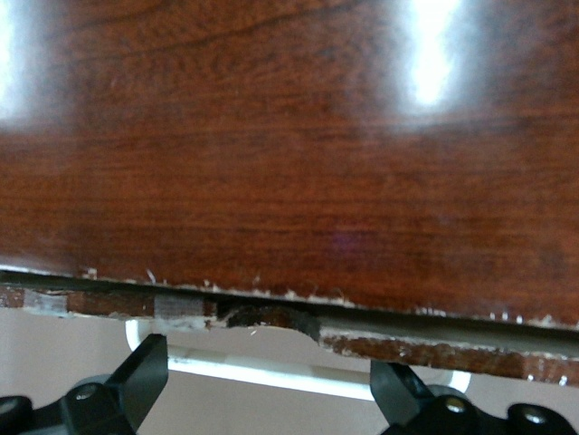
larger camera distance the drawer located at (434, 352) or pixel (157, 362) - pixel (157, 362)
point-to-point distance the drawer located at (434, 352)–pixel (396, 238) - 3.5 centimeters
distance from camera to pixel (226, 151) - 11.1 centimeters
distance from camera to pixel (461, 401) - 10.5 centimeters
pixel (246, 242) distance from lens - 10.9 centimeters
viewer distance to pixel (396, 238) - 10.0 centimeters
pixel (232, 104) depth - 11.0 centimeters
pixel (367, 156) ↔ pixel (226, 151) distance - 4.4 centimeters
